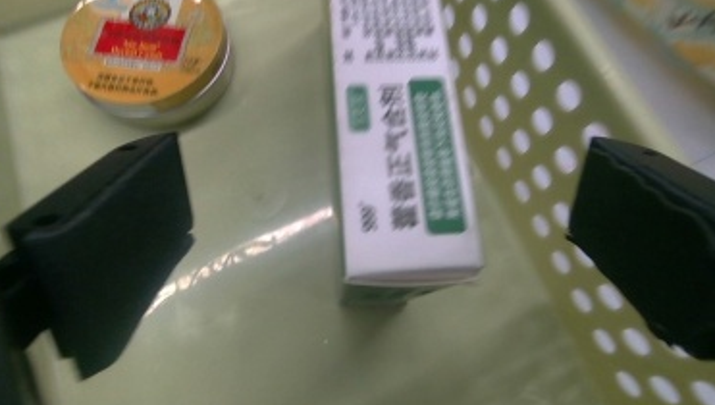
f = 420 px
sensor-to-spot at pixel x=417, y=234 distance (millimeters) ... 84
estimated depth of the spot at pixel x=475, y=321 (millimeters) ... 169
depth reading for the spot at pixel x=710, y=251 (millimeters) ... 61
